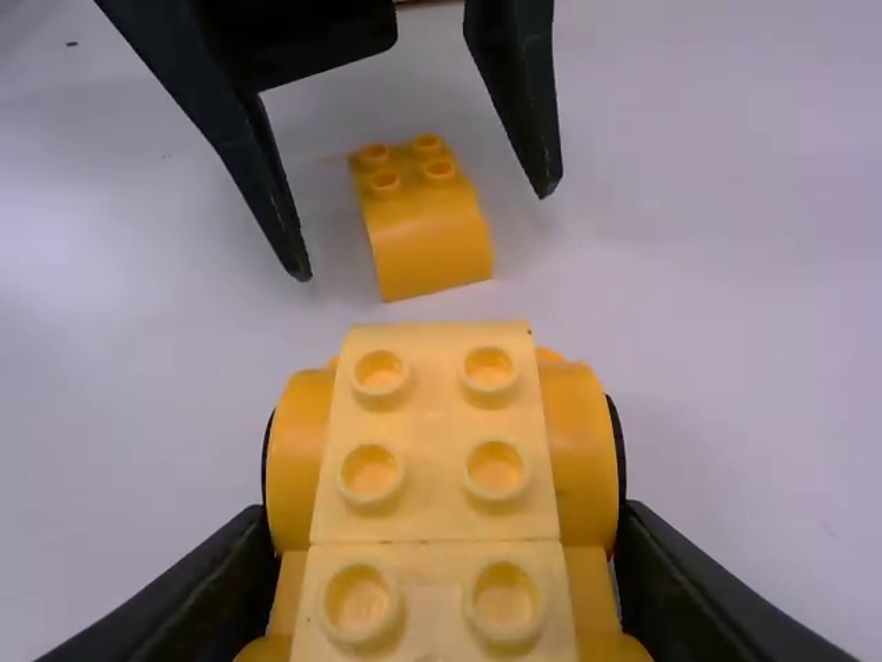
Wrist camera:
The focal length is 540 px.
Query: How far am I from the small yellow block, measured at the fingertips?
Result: About 81 millimeters.
